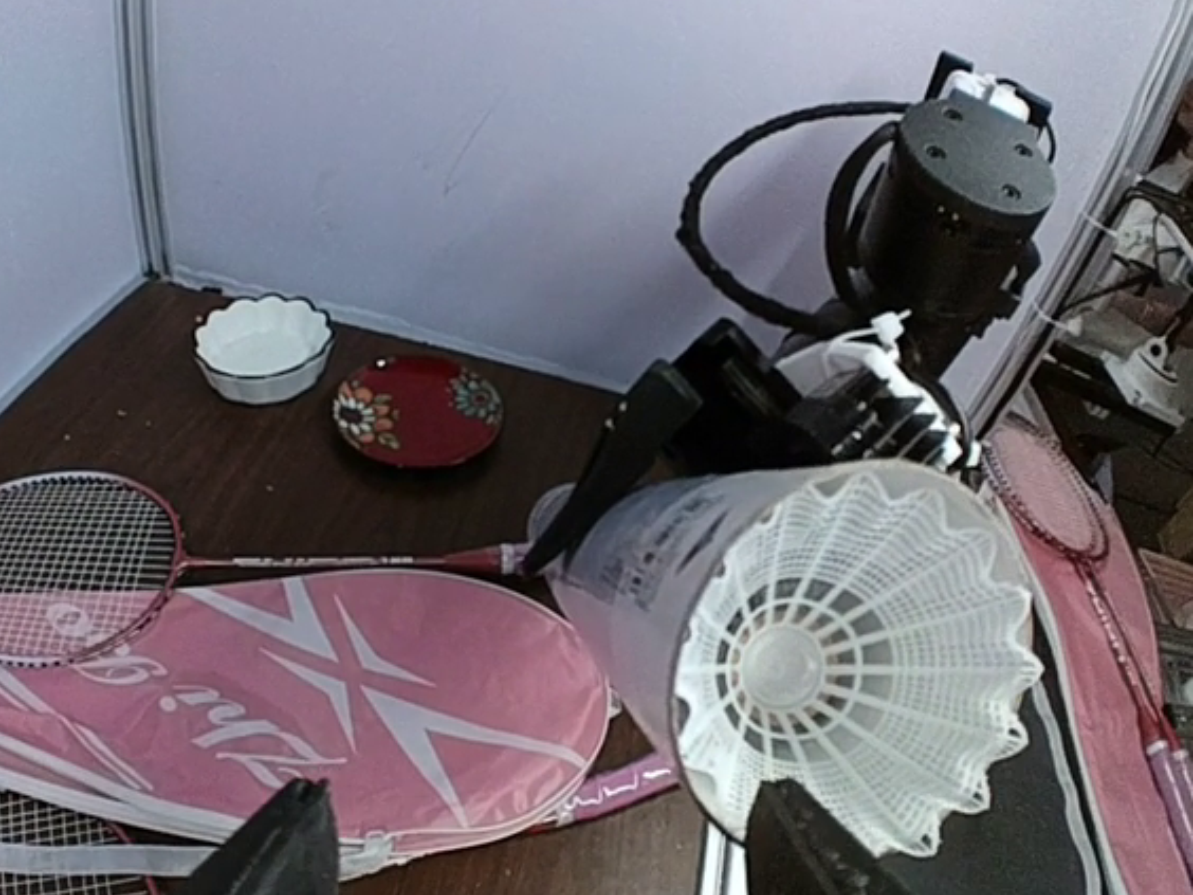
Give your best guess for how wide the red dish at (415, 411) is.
15.6 cm

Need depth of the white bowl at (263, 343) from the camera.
Approximately 66.9 cm.

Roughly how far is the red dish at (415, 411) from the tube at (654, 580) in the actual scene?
Just about 56.6 cm.

